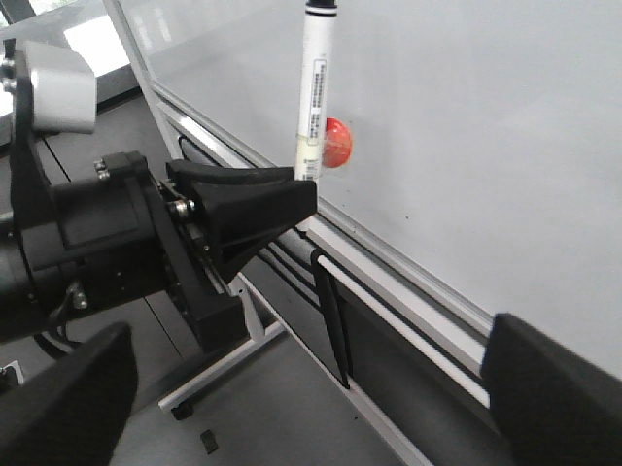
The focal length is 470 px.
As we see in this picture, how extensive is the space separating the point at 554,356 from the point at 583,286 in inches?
6.78

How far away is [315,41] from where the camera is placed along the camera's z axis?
220 mm

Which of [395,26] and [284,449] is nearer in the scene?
[395,26]

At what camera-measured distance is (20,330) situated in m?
0.202

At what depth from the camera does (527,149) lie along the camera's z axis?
22.5cm

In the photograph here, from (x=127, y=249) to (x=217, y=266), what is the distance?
0.043m

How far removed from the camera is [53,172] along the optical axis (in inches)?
33.38

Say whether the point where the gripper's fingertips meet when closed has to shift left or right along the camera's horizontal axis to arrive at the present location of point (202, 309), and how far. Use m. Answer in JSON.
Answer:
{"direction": "left", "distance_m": 0.043}

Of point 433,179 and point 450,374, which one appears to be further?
point 450,374

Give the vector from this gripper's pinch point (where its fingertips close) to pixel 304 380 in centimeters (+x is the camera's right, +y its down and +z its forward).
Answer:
(-2.8, 39.2, 116.9)

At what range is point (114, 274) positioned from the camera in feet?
0.688

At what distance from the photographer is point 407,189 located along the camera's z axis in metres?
0.320

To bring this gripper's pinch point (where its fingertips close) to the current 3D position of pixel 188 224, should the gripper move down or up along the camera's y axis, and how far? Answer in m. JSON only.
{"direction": "up", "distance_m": 0.031}

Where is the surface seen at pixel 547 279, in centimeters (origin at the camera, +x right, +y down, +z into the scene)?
(12.5, 3.0, 25.7)

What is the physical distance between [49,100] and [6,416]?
5.24 inches

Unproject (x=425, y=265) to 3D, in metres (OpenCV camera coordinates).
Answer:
(0.081, 0.031, 0.351)

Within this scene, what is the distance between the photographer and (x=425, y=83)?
10.14 inches

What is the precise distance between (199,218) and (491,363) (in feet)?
0.501

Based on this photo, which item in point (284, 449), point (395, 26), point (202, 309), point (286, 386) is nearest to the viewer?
point (202, 309)

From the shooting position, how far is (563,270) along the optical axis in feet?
0.803

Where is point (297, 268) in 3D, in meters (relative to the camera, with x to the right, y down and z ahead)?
(-0.022, 0.059, 0.618)

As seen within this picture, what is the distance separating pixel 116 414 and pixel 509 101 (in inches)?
7.91

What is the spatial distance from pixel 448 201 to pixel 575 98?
107mm

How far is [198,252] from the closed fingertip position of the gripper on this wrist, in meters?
0.112

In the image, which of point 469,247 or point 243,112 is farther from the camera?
point 243,112

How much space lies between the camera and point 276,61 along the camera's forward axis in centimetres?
38.5

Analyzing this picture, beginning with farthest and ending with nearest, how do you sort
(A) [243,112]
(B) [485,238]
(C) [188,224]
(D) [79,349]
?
(A) [243,112], (B) [485,238], (C) [188,224], (D) [79,349]
